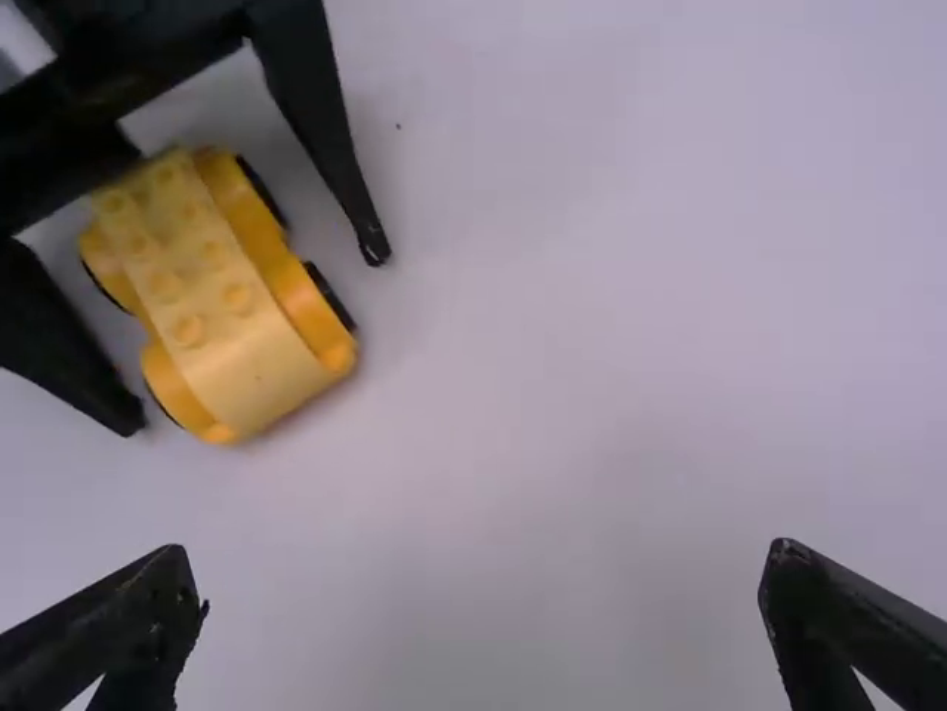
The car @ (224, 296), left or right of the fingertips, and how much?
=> Left by 0.072 m.
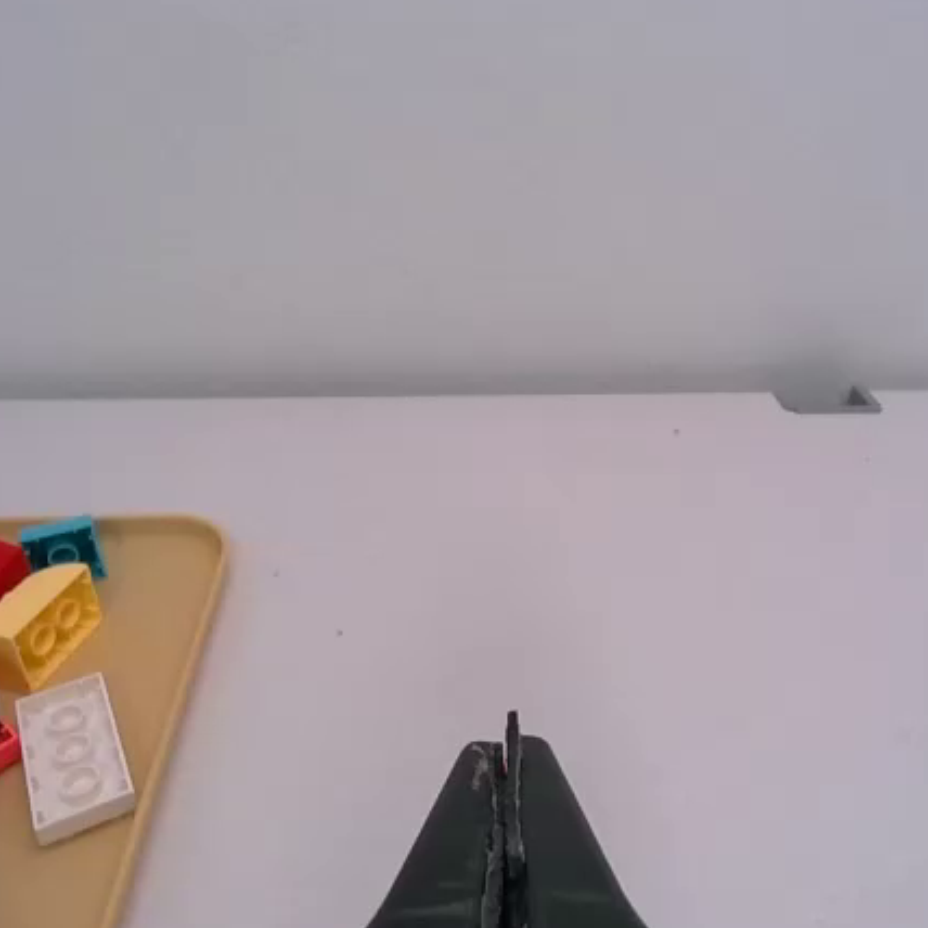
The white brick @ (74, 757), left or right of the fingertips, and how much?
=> Left by 0.151 m.
